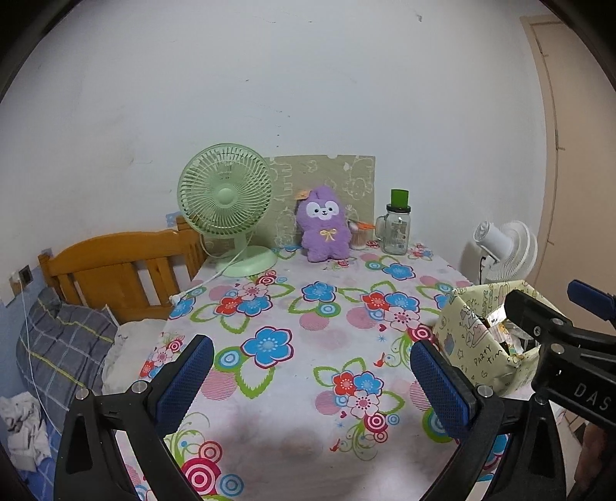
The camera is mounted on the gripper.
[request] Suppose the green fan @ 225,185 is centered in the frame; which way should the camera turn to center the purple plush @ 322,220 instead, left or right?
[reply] right
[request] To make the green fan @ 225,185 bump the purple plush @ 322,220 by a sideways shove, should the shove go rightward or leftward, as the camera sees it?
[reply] rightward
